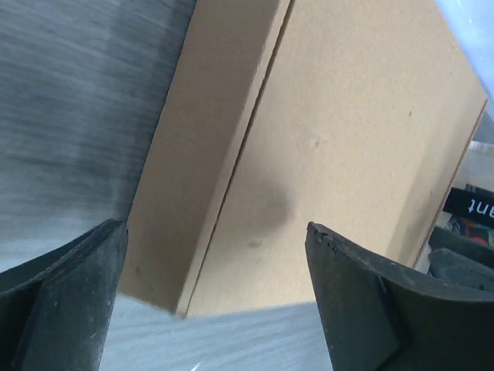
hand lateral shift for the box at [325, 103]: Right by 5 centimetres.
the box along-axis offset from the jaw tips: 5 centimetres.
